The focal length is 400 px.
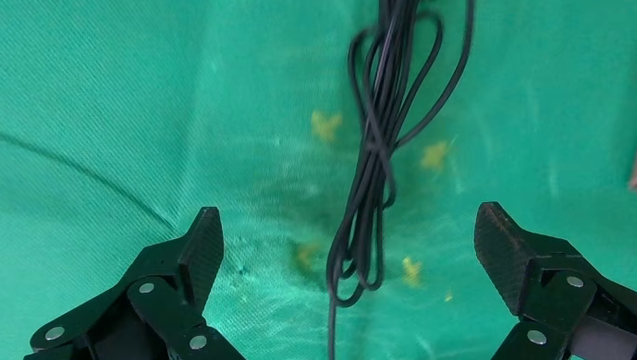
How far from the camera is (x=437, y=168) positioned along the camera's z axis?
194mm

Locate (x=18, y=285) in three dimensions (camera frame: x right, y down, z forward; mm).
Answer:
(-121, 43, 161)

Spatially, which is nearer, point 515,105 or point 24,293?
point 24,293

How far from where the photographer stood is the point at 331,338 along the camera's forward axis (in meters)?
0.191

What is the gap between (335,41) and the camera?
0.175m

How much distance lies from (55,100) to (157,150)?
0.041 meters

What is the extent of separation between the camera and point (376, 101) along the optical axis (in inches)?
6.99

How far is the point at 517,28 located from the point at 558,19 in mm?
23

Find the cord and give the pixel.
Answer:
(373, 173)

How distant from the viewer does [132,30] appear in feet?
0.520

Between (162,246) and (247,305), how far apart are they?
2.98 inches

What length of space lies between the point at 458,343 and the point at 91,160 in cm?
19.6

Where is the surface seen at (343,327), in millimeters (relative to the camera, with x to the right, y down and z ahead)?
(12, 72, 194)

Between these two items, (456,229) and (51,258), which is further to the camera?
(456,229)

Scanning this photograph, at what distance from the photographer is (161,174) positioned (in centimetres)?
16.7

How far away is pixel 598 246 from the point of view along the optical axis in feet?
0.721

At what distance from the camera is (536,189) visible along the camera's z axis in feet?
0.677
